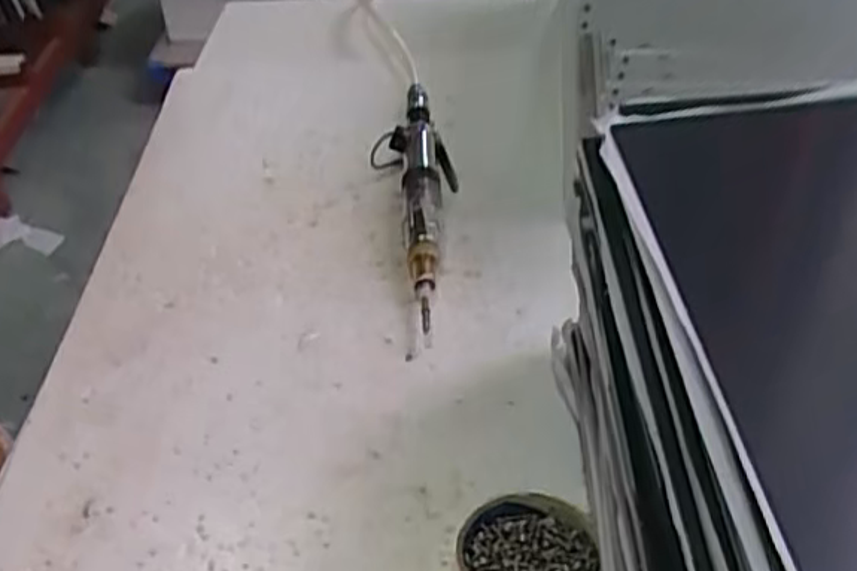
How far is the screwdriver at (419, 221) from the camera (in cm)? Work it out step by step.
Edges: (419, 83), (411, 358)
True size parallel to the image plane ≈ 22.8 cm
Apparent size = sqrt((419 - 411)^2 + (358 - 83)^2) = 275 px
Focal length ≈ 880 px
Depth = focal length * true size / apparent size = 880 * 22.8 / 275 = 73.0 cm
